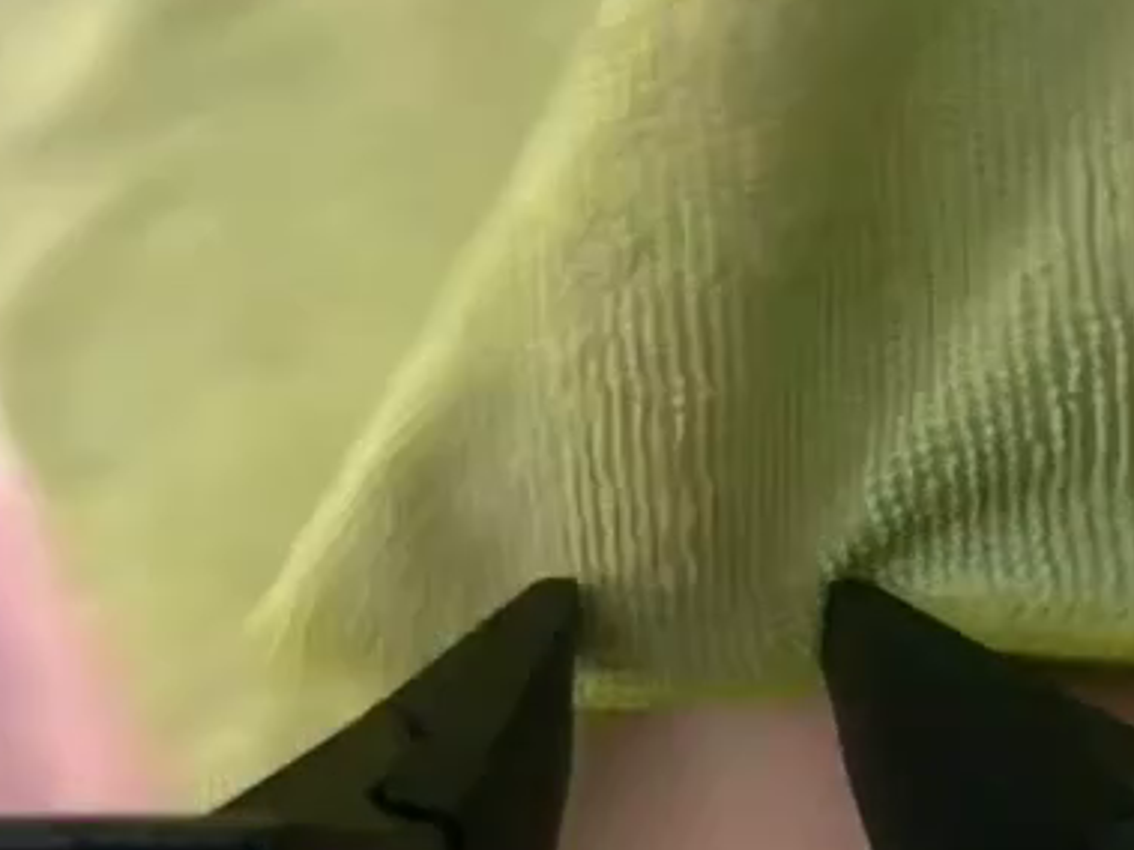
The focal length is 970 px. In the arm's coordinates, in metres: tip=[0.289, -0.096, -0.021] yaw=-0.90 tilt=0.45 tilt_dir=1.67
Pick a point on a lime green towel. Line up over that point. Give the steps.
Lime green towel: pixel (701, 258)
Going straight down, the gripper lands at: (722, 630)
Gap right in the image ≈ 0.000 m
Gap up in the image ≈ 0.041 m
Image right, in the arm's axes = (cos(yaw), sin(yaw)) = (cos(-0.90), sin(-0.90)) = (0.622, -0.783)
Image up, in the arm's axes = (-sin(yaw), cos(yaw)) = (0.783, 0.622)
Move = gap right × image right + gap up × image up = 0.000 × (0.622, -0.783) + 0.041 × (0.783, 0.622) = (0.032, 0.026) m
Goal = tip + move = (0.289, -0.096) + (0.032, 0.026) = (0.321, -0.070) m
Distance to move = √(0.032² + 0.026²) = 0.041 m
Lined up before moving (within 0.02 m)? 0.041 ≥ 0.02, so no
